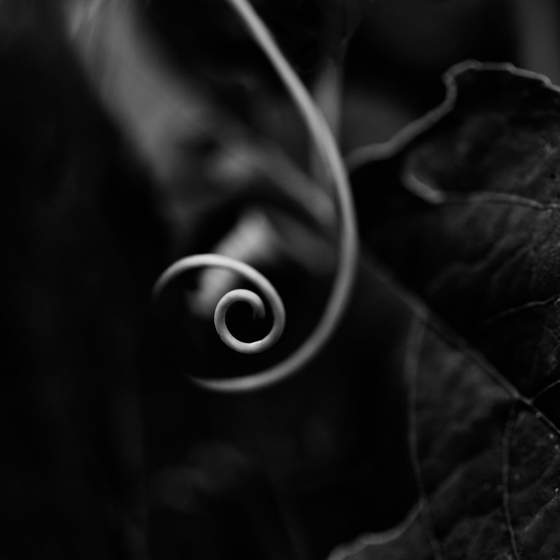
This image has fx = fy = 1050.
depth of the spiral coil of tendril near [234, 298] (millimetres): 91
